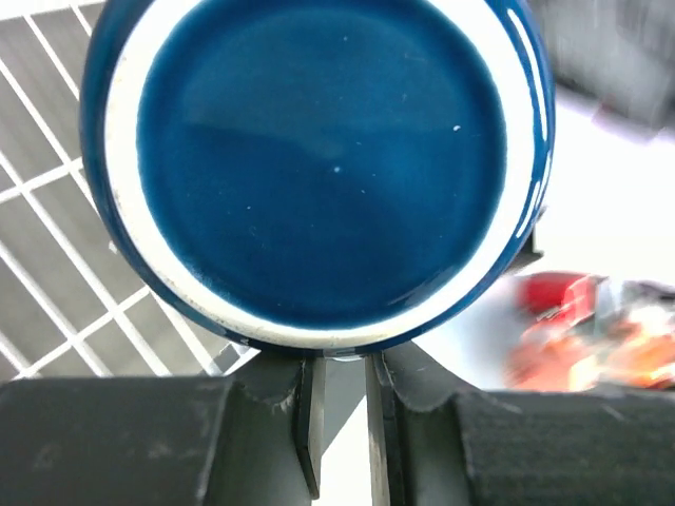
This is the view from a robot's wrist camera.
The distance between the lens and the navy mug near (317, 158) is 3 in.
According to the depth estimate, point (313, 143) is 3 in from the camera.
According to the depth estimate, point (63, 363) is 10 in from the camera.
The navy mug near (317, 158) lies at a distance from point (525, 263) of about 16 in.
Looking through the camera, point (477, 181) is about 3 in away.
